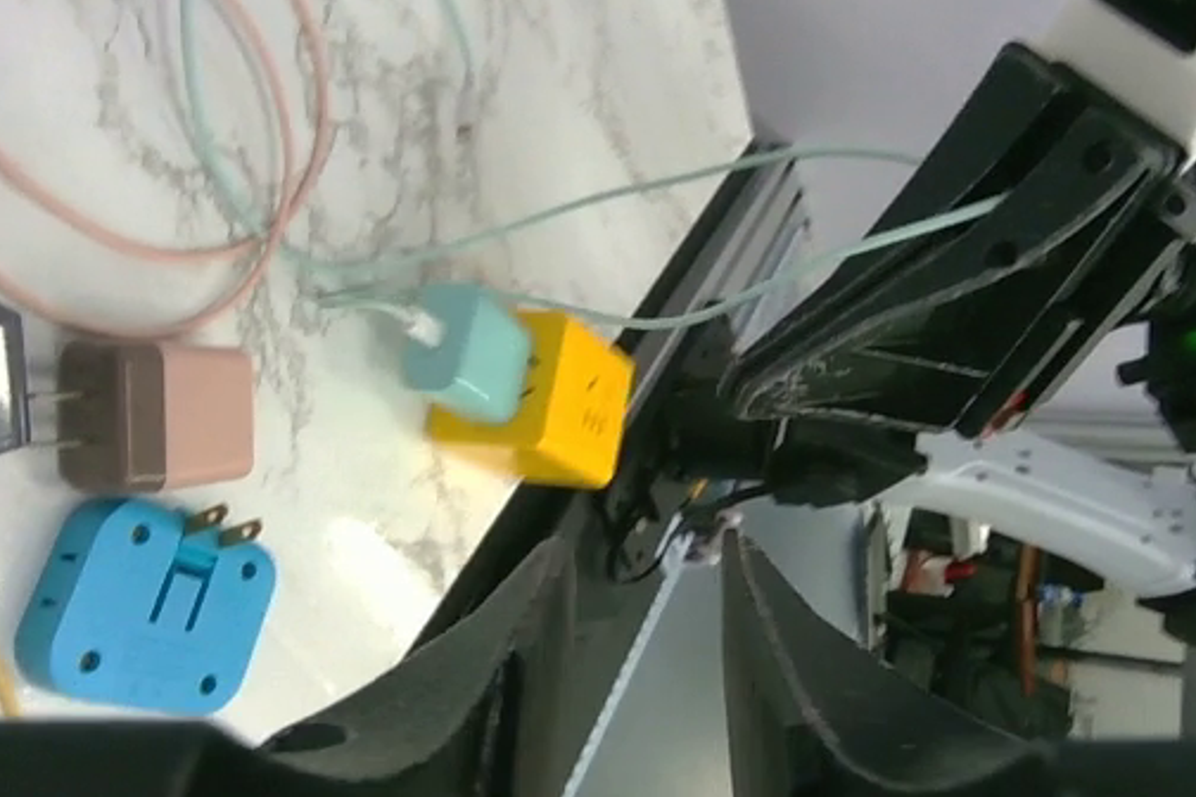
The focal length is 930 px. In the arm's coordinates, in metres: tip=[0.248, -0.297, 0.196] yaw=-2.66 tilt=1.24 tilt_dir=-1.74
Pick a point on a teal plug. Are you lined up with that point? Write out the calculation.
Teal plug: at (468, 347)
Spot straight below the gripper: (17, 499)
Offset right in the image ≈ 0.132 m
Offset up in the image ≈ 0.046 m
Image right, in the arm's axes = (cos(yaw), sin(yaw)) = (cos(-2.66), sin(-2.66)) = (-0.886, -0.463)
Image up, in the arm's axes = (-sin(yaw), cos(yaw)) = (0.463, -0.886)
Move = offset right × image right + offset up × image up = 0.132 × (-0.886, -0.463) + 0.046 × (0.463, -0.886) = (-0.096, -0.102) m
Goal = tip + move = (0.248, -0.297) + (-0.096, -0.102) = (0.152, -0.399) m
Distance to move = √((-0.096)² + (-0.102)²) = 0.140 m
Lined up (within 0.02 m)? 0.140 ≥ 0.02, so no
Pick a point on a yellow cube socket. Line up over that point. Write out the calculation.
Yellow cube socket: at (558, 442)
Spot straight below the gripper: (17, 499)
Offset right in the image ≈ 0.178 m
Offset up in the image ≈ 0.011 m
Image right, in the arm's axes = (cos(yaw), sin(yaw)) = (cos(-2.66), sin(-2.66)) = (-0.886, -0.463)
Image up, in the arm's axes = (-sin(yaw), cos(yaw)) = (0.463, -0.886)
Move = offset right × image right + offset up × image up = 0.178 × (-0.886, -0.463) + 0.011 × (0.463, -0.886) = (-0.153, -0.092) m
Goal = tip + move = (0.248, -0.297) + (-0.153, -0.092) = (0.095, -0.389) m
Distance to move = √((-0.153)² + (-0.092)²) = 0.179 m
Lined up already (within 0.02 m)? 0.179 ≥ 0.02, so no
